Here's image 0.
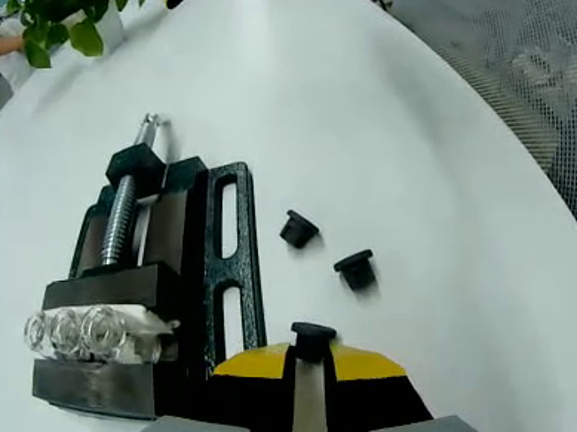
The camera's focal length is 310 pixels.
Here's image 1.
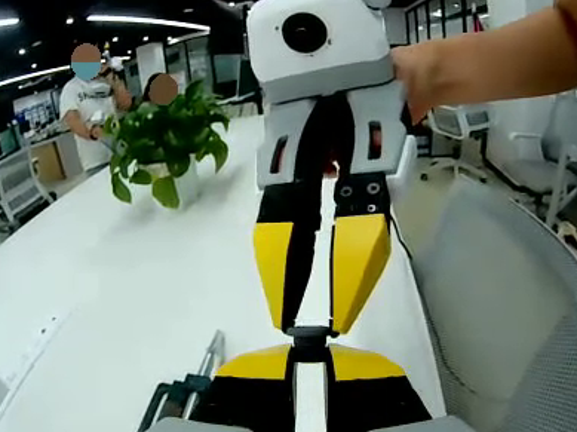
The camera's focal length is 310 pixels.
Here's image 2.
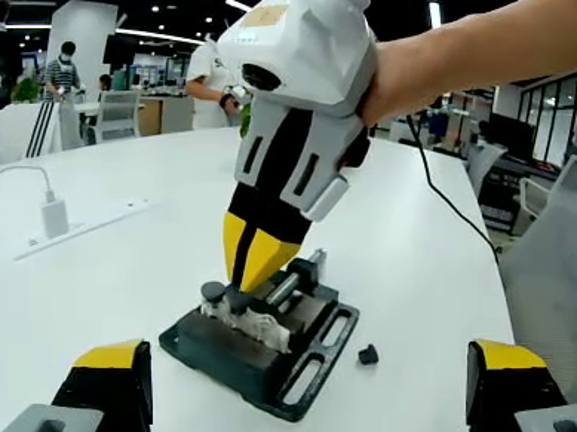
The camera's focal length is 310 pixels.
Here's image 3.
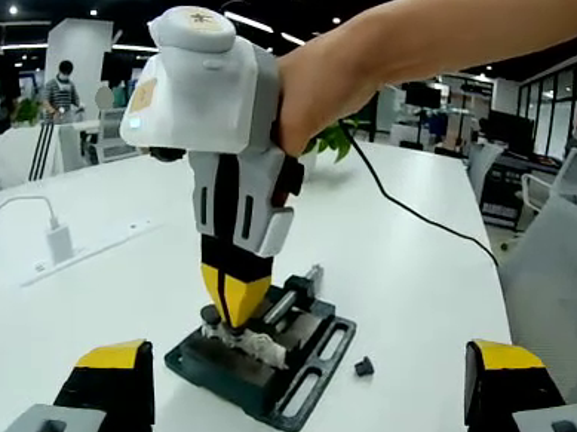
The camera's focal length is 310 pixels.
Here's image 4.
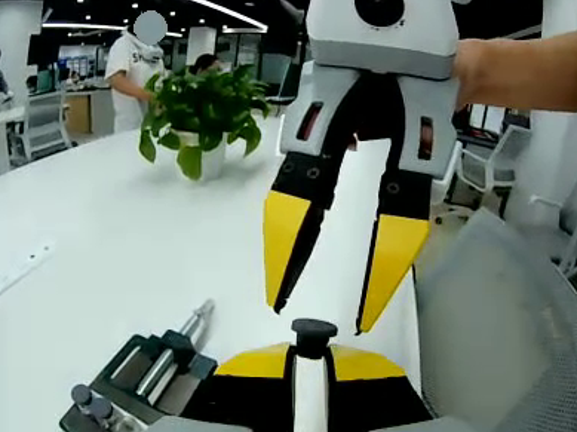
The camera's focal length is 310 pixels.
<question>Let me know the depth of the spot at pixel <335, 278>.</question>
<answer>18.5 inches.</answer>
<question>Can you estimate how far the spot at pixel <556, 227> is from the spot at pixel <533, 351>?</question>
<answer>79.6 inches.</answer>
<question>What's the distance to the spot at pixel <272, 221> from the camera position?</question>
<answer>5.3 inches.</answer>
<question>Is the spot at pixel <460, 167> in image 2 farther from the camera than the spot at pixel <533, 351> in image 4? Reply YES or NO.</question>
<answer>YES.</answer>
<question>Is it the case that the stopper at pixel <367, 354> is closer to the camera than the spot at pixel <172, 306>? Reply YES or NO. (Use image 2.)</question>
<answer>YES.</answer>
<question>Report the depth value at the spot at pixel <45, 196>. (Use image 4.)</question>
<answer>24.2 inches.</answer>
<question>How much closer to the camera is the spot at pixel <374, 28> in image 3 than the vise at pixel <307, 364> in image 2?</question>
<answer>3.6 inches.</answer>
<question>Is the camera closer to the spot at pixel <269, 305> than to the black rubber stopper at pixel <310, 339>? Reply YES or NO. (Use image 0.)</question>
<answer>NO.</answer>
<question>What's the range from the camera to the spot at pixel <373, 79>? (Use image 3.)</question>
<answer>6.7 inches.</answer>
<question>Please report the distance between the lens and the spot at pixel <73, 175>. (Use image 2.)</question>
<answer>24.8 inches.</answer>
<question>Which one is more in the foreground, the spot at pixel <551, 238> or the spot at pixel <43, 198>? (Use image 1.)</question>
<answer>The spot at pixel <551, 238>.</answer>
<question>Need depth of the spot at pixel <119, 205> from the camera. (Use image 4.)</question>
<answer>24.3 inches.</answer>
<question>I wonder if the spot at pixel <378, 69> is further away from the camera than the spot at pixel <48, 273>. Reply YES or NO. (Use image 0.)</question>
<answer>YES.</answer>
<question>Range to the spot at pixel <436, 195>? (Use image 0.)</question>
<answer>6.3 inches.</answer>
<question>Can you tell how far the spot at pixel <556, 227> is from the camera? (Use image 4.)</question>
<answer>59.7 inches.</answer>
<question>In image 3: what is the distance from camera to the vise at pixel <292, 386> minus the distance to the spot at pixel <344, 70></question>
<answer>2.9 inches.</answer>
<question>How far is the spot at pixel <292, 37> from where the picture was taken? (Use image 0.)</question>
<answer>13.0 inches.</answer>
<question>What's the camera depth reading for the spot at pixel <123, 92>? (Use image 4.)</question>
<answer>52.0 inches.</answer>
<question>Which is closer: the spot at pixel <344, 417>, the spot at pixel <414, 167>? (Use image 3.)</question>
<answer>The spot at pixel <344, 417>.</answer>
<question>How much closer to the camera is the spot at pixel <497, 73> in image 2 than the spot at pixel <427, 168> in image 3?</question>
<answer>41.5 inches.</answer>
